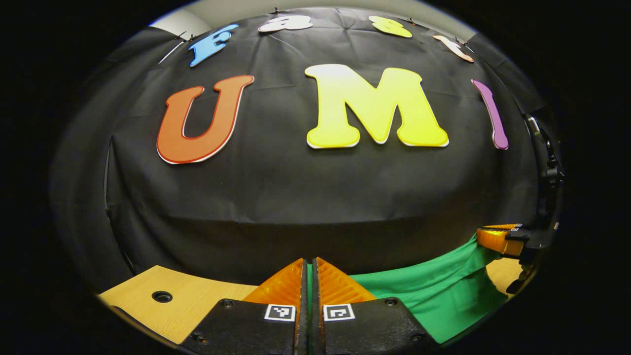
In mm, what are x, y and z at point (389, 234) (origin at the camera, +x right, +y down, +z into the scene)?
(155, 128, 284)

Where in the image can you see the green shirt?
(433, 291)

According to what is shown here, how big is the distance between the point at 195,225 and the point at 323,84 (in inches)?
18.55

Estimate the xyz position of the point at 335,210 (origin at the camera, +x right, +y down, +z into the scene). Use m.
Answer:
(0.040, 0.062, 0.285)

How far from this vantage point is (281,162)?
0.294 m

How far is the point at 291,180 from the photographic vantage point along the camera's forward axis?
29.0 centimetres

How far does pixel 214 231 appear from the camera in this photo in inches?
10.76

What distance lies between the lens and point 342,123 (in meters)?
0.302

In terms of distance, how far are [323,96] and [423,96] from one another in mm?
282

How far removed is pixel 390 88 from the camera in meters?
0.307

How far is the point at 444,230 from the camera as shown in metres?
0.285

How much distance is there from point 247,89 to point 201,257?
1.594 ft

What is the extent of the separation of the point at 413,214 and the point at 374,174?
134mm

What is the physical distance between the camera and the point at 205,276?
0.874 ft

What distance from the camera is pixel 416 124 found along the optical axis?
0.970 ft

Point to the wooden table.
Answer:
[187, 300]
